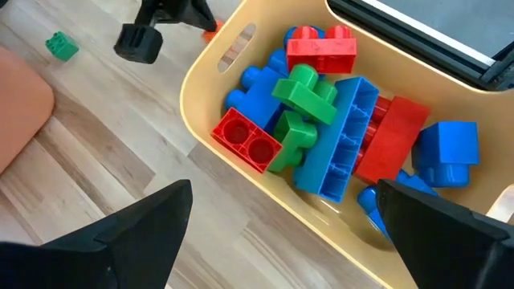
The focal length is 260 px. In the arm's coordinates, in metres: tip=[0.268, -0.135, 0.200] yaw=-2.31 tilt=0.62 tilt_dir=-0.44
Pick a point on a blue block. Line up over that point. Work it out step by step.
Blue block: at (322, 177)
Going straight down, the gripper lands at: (306, 199)
Gap right in the picture ≈ 0.017 m
Gap up in the picture ≈ 0.020 m
Picture right, in the arm's axes = (cos(yaw), sin(yaw)) = (cos(-2.31), sin(-2.31)) = (-0.674, -0.739)
Picture up, in the arm's axes = (-sin(yaw), cos(yaw)) = (0.739, -0.674)
Move = gap right × picture right + gap up × picture up = 0.017 × (-0.674, -0.739) + 0.020 × (0.739, -0.674) = (0.003, -0.026) m
New position = tip + move = (0.268, -0.135) + (0.003, -0.026) = (0.271, -0.161) m
Length of the move = √(0.003² + (-0.026)²) = 0.026 m
Already lined up (within 0.02 m)? 0.026 ≥ 0.02, so no
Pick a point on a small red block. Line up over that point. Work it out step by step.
Small red block: at (243, 137)
Going straight down, the gripper lands at: (306, 199)
Gap right in the picture ≈ -0.057 m
Gap up in the picture ≈ 0.059 m
Picture right, in the arm's axes = (cos(yaw), sin(yaw)) = (cos(-2.31), sin(-2.31)) = (-0.674, -0.739)
Picture up, in the arm's axes = (-sin(yaw), cos(yaw)) = (0.739, -0.674)
Move = gap right × picture right + gap up × picture up = -0.057 × (-0.674, -0.739) + 0.059 × (0.739, -0.674) = (0.082, 0.002) m
New position = tip + move = (0.268, -0.135) + (0.082, 0.002) = (0.350, -0.133) m
Length of the move = √(0.082² + 0.002²) = 0.082 m
Already lined up (within 0.02 m)? 0.082 ≥ 0.02, so no
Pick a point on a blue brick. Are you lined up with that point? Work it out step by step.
Blue brick: at (255, 103)
Going straight down, the gripper lands at: (306, 199)
Gap right in the picture ≈ -0.047 m
Gap up in the picture ≈ 0.096 m
Picture right, in the arm's axes = (cos(yaw), sin(yaw)) = (cos(-2.31), sin(-2.31)) = (-0.674, -0.739)
Picture up, in the arm's axes = (-sin(yaw), cos(yaw)) = (0.739, -0.674)
Move = gap right × picture right + gap up × picture up = -0.047 × (-0.674, -0.739) + 0.096 × (0.739, -0.674) = (0.103, -0.030) m
New position = tip + move = (0.268, -0.135) + (0.103, -0.030) = (0.371, -0.165) m
Length of the move = √(0.103² + (-0.030)²) = 0.107 m
Lined up (within 0.02 m)? 0.107 ≥ 0.02, so no
